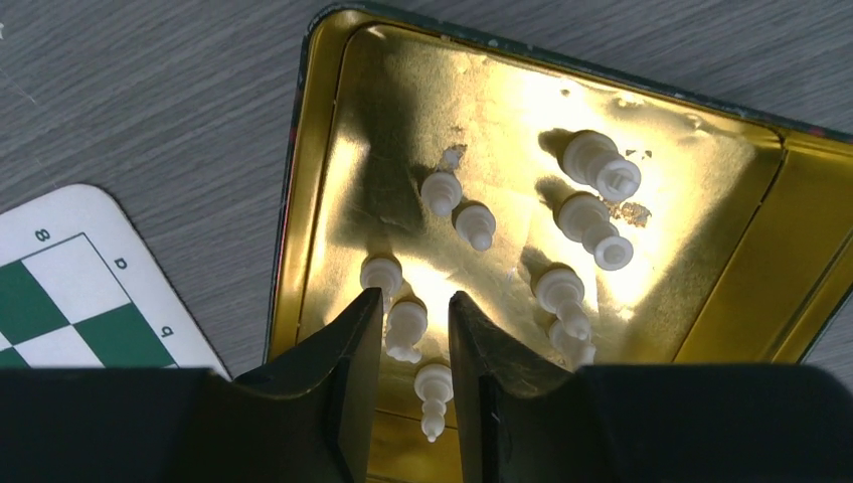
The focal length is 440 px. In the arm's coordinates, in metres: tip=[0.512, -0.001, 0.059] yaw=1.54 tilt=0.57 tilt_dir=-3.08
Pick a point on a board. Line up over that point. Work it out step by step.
Board: pixel (93, 312)
Spot straight below the gripper: (418, 262)
Offset right in the image ≈ -0.156 m
Offset up in the image ≈ -0.031 m
Image right, in the arm's axes = (cos(yaw), sin(yaw)) = (cos(1.54), sin(1.54)) = (0.031, 1.000)
Image up, in the arm's axes = (-sin(yaw), cos(yaw)) = (-1.000, 0.031)
Move = offset right × image right + offset up × image up = -0.156 × (0.031, 1.000) + (-0.031) × (-1.000, 0.031) = (0.026, -0.157) m
Goal = tip + move = (0.512, -0.001) + (0.026, -0.157) = (0.538, -0.158) m
Length of the move = √(0.026² + (-0.157)²) = 0.159 m
Lined up already (within 0.02 m)? 0.159 ≥ 0.02, so no
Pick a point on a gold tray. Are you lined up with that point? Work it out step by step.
Gold tray: pixel (726, 292)
Spot straight below the gripper: (418, 262)
Offset right in the image ≈ 0.129 m
Offset up in the image ≈ -0.010 m
Image right, in the arm's axes = (cos(yaw), sin(yaw)) = (cos(1.54), sin(1.54)) = (0.031, 1.000)
Image up, in the arm's axes = (-sin(yaw), cos(yaw)) = (-1.000, 0.031)
Move = offset right × image right + offset up × image up = 0.129 × (0.031, 1.000) + (-0.010) × (-1.000, 0.031) = (0.014, 0.129) m
Goal = tip + move = (0.512, -0.001) + (0.014, 0.129) = (0.526, 0.128) m
Length of the move = √(0.014² + 0.129²) = 0.130 m
Lined up (within 0.02 m)? 0.130 ≥ 0.02, so no
